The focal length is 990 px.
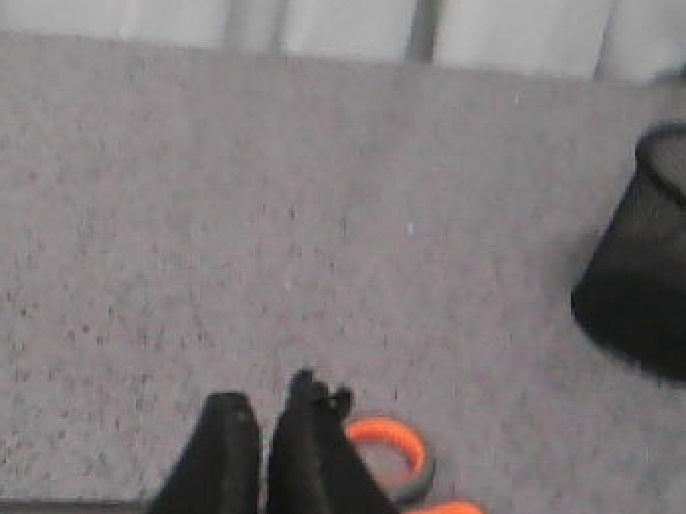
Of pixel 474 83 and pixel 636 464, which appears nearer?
pixel 636 464

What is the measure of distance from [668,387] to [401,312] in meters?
0.13

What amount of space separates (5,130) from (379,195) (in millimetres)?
206

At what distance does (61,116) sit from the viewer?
53.8 cm

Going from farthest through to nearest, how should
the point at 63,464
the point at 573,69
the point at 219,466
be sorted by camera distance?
the point at 573,69
the point at 63,464
the point at 219,466

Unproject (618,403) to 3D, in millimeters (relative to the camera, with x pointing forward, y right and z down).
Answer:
(468, 123, 65)

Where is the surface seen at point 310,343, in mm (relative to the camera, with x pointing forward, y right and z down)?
(448, -15, 38)

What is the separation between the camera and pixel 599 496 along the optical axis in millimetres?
421

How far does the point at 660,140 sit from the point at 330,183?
6.76 inches

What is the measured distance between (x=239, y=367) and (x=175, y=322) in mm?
36

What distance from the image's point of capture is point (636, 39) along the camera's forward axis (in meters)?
0.77

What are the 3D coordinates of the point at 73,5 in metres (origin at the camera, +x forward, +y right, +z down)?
(0.608, -0.169, -0.158)

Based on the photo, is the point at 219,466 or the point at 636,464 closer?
the point at 219,466

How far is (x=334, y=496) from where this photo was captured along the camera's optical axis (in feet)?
0.29

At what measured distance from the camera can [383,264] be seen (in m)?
0.51

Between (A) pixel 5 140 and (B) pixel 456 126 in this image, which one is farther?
(B) pixel 456 126

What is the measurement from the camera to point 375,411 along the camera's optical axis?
427mm

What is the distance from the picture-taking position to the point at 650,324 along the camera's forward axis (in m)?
0.47

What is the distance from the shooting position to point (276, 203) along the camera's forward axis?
0.52m

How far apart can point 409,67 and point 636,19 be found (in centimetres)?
19.1

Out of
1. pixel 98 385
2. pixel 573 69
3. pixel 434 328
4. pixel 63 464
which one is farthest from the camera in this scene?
pixel 573 69

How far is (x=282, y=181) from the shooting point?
54.3cm

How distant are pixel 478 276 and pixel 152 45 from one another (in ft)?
0.86
